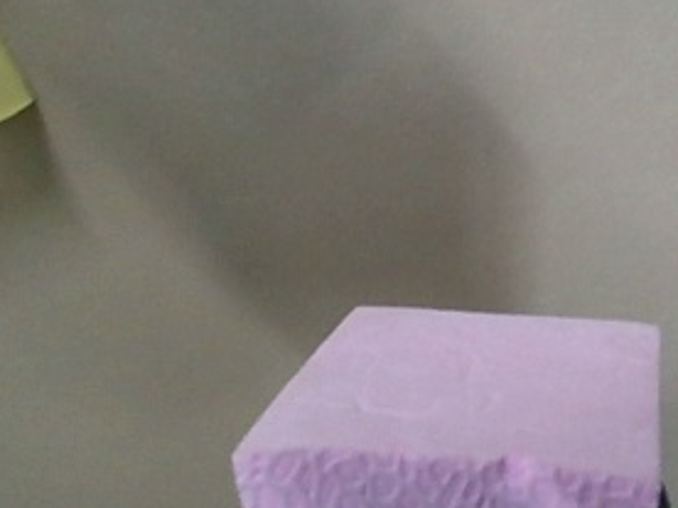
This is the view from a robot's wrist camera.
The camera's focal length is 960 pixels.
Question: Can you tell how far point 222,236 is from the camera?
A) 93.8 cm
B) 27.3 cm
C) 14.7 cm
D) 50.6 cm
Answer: B) 27.3 cm

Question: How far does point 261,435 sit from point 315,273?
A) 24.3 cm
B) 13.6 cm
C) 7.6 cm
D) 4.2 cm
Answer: B) 13.6 cm

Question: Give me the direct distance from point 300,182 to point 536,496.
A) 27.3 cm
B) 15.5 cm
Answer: B) 15.5 cm

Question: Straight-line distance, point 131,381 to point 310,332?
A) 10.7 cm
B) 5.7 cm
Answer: B) 5.7 cm

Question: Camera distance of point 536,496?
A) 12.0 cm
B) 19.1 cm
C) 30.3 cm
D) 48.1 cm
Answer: A) 12.0 cm

